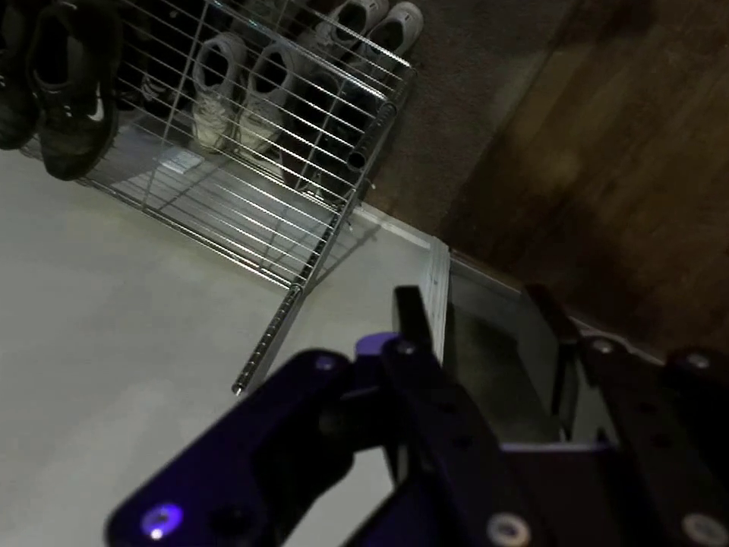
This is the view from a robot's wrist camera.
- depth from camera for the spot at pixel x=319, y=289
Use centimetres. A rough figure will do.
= 110
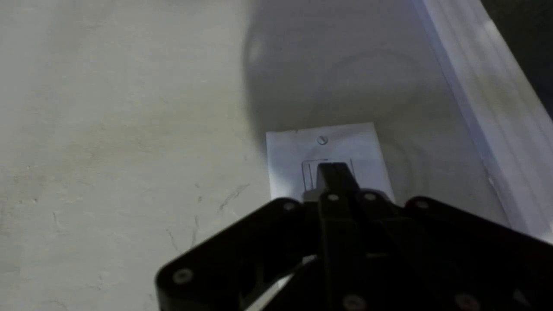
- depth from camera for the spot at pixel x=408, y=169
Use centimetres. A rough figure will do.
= 21
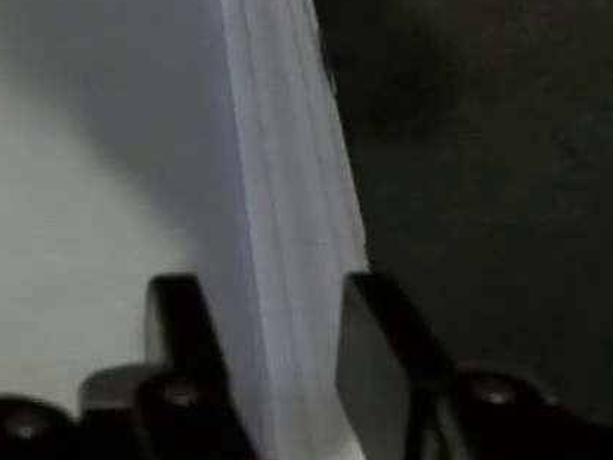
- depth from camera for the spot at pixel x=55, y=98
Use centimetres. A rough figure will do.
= 51
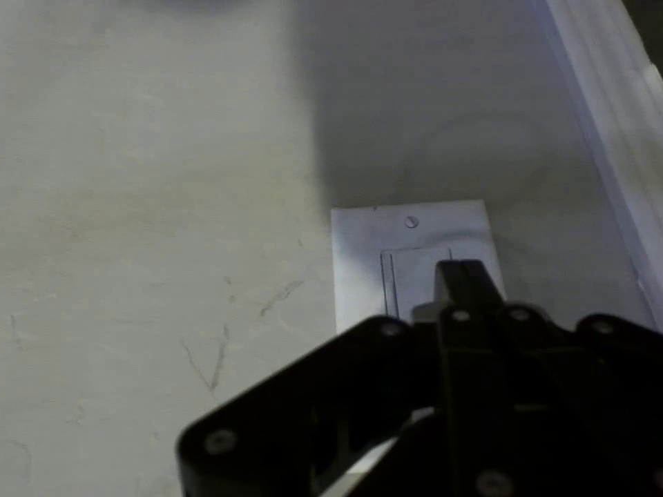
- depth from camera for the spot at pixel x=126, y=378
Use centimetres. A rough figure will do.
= 23
